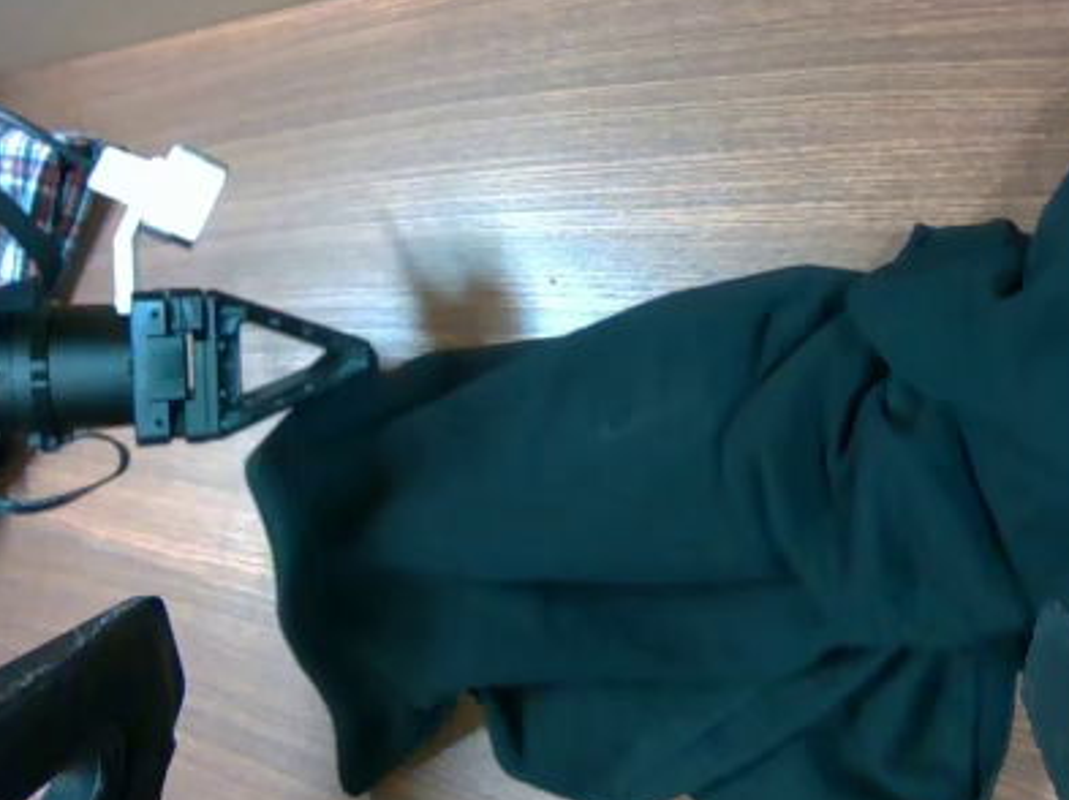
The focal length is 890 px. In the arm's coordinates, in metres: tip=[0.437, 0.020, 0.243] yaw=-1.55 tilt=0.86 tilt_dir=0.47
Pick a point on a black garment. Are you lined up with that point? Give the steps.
Black garment: at (700, 526)
Going straight down, the gripper lands at: (936, 630)
Offset right in the image ≈ -0.084 m
Offset up in the image ≈ 0.037 m
Image right, in the arm's axes = (cos(yaw), sin(yaw)) = (cos(-1.55), sin(-1.55)) = (0.021, -1.000)
Image up, in the arm's axes = (-sin(yaw), cos(yaw)) = (1.000, 0.021)
Move = offset right × image right + offset up × image up = -0.084 × (0.021, -1.000) + 0.037 × (1.000, 0.021) = (0.035, 0.085) m
New position = tip + move = (0.437, 0.020) + (0.035, 0.085) = (0.472, 0.105) m
Distance to move = √(0.035² + 0.085²) = 0.092 m
Lined up (within 0.02 m)? 0.092 ≥ 0.02, so no
